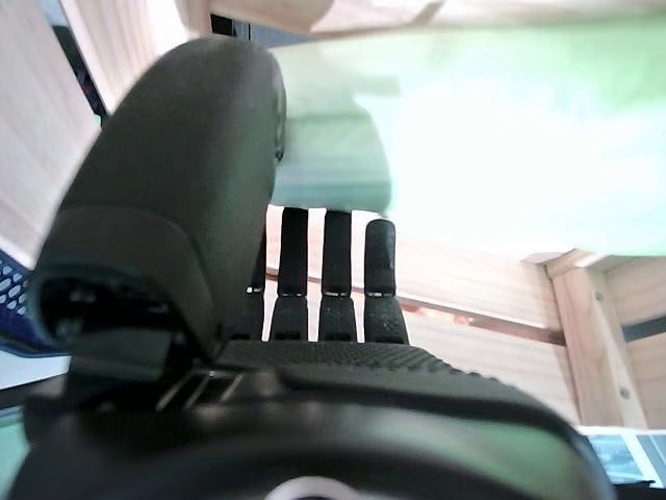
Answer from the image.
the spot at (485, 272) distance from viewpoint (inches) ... 11.0
